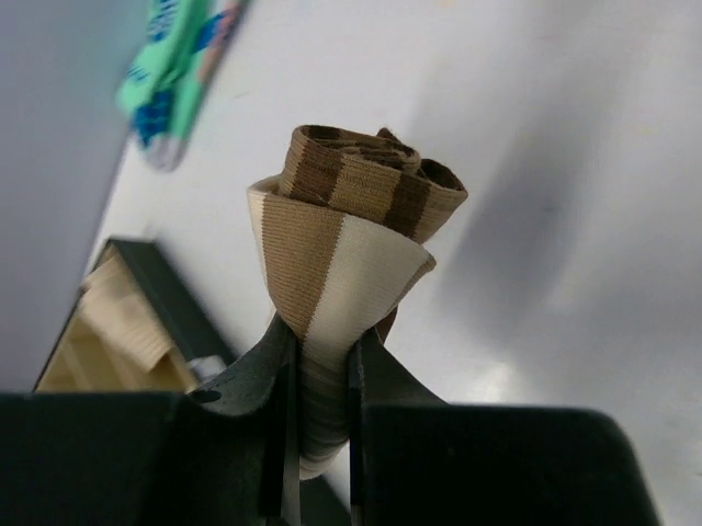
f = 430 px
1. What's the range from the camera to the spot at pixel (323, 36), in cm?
32.5 centimeters.
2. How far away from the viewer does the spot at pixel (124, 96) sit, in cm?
42.1 centimeters.
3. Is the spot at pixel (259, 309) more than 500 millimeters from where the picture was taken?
No.
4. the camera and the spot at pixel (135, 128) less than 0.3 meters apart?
No.
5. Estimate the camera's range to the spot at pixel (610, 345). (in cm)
21.4 centimeters.
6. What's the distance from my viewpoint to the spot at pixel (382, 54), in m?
0.296 meters.
